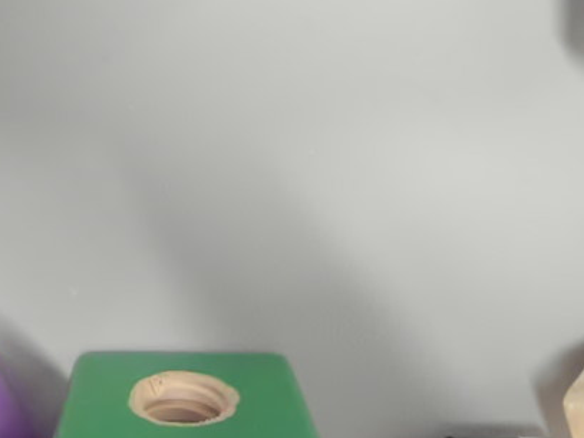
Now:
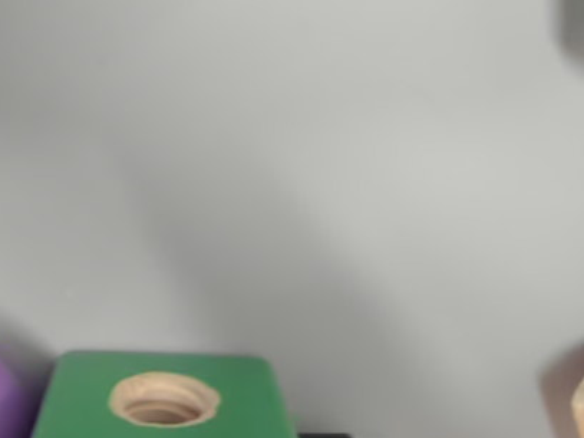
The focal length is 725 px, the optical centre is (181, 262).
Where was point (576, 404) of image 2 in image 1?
[567, 403]
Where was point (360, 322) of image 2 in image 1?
[356, 322]
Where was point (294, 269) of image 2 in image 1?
[290, 269]
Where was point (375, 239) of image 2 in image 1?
[370, 239]
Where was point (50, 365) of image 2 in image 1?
[50, 370]
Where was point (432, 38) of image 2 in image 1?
[427, 40]
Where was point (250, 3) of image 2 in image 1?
[245, 6]
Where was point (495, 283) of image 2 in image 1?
[490, 283]
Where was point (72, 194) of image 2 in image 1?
[69, 196]
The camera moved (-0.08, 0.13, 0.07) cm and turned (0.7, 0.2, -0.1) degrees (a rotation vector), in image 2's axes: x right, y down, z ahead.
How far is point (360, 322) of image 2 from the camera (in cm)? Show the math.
Match in image 1: (356, 322)
Lens distortion: small
Without the rotation = (356, 322) rotated by (-0.7, -0.2, 0.1) degrees = (353, 331)
Parallax in y = 331 - 322 = 9 px, too small to triangulate
Depth ≈ 10.5 cm
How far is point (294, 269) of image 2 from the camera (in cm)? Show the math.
Match in image 1: (290, 269)
Lens distortion: small
Without the rotation = (290, 269) rotated by (-0.7, -0.2, 0.1) degrees = (287, 278)
Parallax in y = 278 - 269 = 9 px, too small to triangulate
Depth ≈ 10.2 cm
